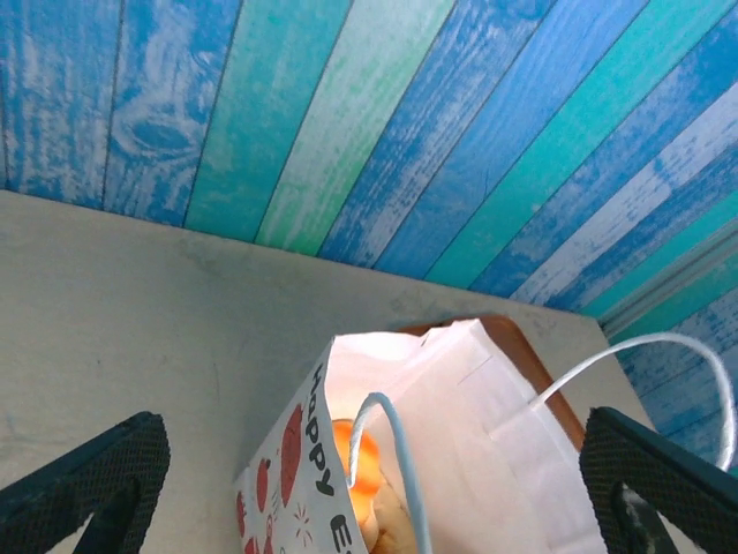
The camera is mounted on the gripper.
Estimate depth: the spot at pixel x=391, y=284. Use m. about 0.693 m
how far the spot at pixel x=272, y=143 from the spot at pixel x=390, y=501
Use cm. about 40.0 cm
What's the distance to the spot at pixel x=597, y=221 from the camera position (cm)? about 71.7 cm
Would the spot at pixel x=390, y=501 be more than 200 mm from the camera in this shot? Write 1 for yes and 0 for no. 1
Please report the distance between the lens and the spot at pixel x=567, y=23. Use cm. about 47.4 cm
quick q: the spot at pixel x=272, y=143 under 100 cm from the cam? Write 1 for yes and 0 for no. 1
